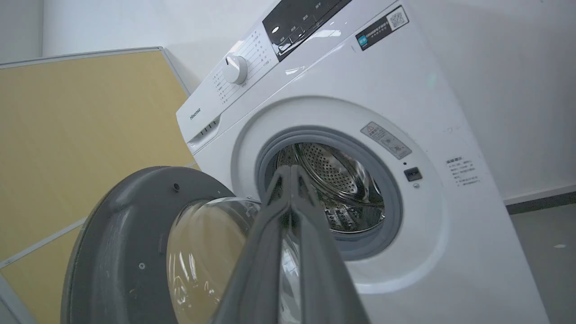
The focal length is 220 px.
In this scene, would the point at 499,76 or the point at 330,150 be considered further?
the point at 499,76

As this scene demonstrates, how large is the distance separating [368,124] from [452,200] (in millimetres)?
179

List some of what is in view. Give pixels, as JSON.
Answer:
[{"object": "grey inner ring", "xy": [121, 234]}]

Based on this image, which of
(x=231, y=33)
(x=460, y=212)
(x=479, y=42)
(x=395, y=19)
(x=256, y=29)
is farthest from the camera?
(x=231, y=33)

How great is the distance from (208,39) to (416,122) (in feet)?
3.814

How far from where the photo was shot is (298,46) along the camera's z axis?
0.368 metres

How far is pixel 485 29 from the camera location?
59.2cm

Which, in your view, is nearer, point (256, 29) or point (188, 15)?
point (256, 29)

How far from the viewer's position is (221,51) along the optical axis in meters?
1.121

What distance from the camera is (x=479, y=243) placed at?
34.8 cm

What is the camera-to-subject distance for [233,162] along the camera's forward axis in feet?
1.891

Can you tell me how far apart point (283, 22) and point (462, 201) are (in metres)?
0.408

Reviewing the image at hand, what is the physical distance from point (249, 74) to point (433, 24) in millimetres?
605

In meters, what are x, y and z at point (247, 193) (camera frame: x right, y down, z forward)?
(-0.112, 0.096, 0.621)

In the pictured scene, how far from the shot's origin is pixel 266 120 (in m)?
0.478

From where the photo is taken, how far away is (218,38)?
43.49 inches

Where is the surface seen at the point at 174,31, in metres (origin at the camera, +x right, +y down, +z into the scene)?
(-0.646, -0.731, 1.237)

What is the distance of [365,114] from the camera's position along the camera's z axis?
0.370 meters
